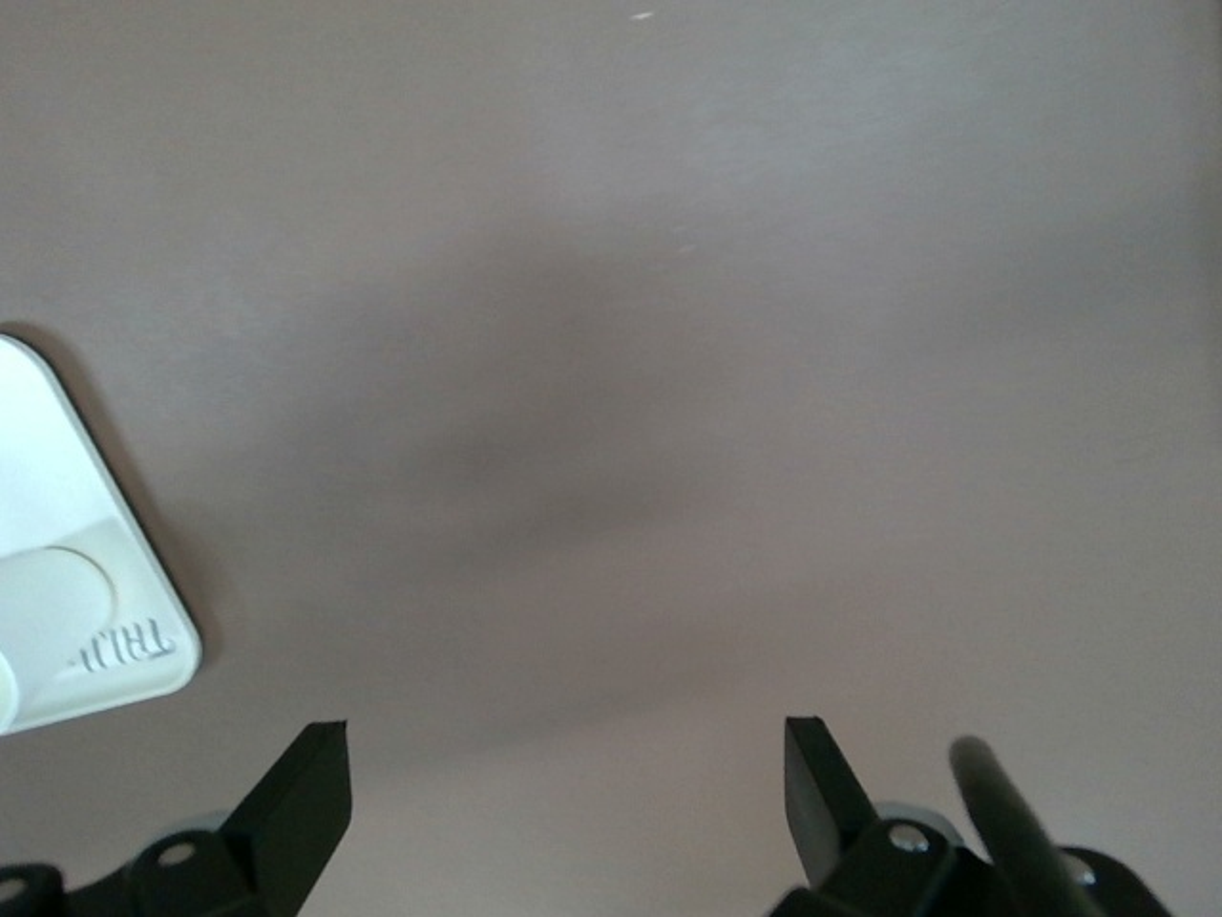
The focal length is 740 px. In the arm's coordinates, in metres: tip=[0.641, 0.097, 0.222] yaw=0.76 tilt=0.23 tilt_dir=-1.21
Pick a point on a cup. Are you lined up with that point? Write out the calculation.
Cup: pixel (48, 602)
Spot straight below the gripper: (628, 437)
Gap right in the picture ≈ -0.332 m
Gap up in the picture ≈ -0.100 m
Picture right, in the arm's axes = (cos(yaw), sin(yaw)) = (cos(0.76), sin(0.76)) = (0.725, 0.689)
Picture up, in the arm's axes = (-sin(yaw), cos(yaw)) = (-0.689, 0.725)
Move = gap right * picture right + gap up * picture up = -0.332 * (0.725, 0.689) + (-0.100) * (-0.689, 0.725) = (-0.172, -0.301) m
New position = tip + move = (0.641, 0.097) + (-0.172, -0.301) = (0.469, -0.204) m
Length of the move = sqrt((-0.172)^2 + (-0.301)^2) = 0.347 m
Lined up (within 0.02 m)? 0.347 >= 0.02, so no
